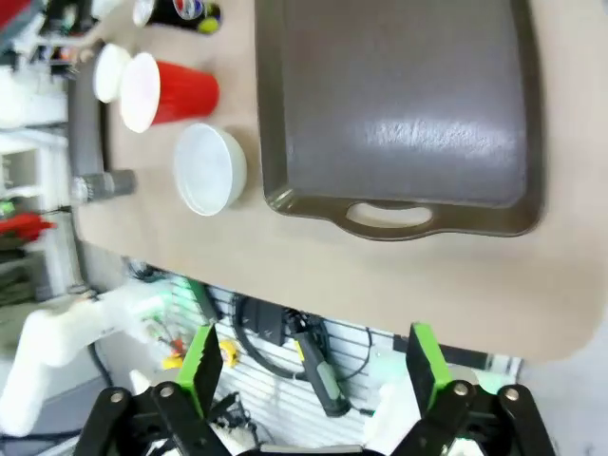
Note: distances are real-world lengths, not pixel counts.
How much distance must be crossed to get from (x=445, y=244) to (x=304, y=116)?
19.6cm

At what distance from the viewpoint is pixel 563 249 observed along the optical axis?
23.8cm

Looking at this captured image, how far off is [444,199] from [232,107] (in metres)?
0.29

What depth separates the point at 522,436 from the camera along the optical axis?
0.07m

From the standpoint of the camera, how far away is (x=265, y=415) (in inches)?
30.31

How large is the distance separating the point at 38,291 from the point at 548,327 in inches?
174.11

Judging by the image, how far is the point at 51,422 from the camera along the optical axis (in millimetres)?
3199

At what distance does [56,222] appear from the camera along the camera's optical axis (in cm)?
313.5

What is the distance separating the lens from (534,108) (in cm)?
22.2

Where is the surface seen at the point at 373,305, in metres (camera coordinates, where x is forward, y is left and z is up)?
(0.362, -0.070, -0.075)

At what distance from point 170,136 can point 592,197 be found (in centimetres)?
55.3

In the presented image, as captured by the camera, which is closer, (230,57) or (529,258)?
(529,258)

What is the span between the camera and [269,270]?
43.7 cm

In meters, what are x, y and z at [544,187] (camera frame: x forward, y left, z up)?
(0.221, -0.182, 0.037)

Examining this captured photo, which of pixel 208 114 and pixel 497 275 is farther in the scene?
pixel 208 114

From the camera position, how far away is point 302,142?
365mm

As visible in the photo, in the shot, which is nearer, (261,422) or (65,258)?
(261,422)
